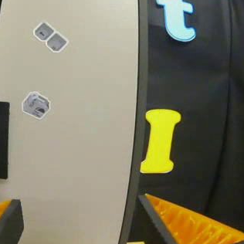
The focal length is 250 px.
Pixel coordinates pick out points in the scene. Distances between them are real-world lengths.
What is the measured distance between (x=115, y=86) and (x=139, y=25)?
13.0cm

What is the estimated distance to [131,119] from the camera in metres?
0.404

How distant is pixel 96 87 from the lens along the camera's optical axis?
1.265ft

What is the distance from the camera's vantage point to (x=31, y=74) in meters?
0.360

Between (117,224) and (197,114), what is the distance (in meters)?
0.804

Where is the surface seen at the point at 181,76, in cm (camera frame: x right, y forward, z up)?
(27.0, 107.4, 22.0)

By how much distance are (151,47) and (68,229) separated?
2.848 feet

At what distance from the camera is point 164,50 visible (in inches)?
40.61

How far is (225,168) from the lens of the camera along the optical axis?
1.111 metres

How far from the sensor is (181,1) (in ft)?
3.418

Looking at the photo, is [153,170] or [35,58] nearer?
[35,58]

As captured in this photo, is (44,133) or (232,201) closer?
(44,133)

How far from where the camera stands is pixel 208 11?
1090 mm

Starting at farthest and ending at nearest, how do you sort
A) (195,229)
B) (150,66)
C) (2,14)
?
(150,66)
(2,14)
(195,229)

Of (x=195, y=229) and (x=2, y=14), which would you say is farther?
(x=2, y=14)

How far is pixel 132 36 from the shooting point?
0.392m

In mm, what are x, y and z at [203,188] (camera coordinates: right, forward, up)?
(417, 1164, -384)

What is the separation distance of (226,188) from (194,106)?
480 millimetres

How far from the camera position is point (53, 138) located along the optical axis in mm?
378

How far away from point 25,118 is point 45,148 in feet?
0.207

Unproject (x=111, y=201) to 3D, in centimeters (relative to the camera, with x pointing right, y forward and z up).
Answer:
(-1.3, 41.2, -15.8)

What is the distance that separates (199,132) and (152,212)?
1.044 metres

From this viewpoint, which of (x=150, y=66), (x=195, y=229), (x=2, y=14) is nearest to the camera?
(x=195, y=229)
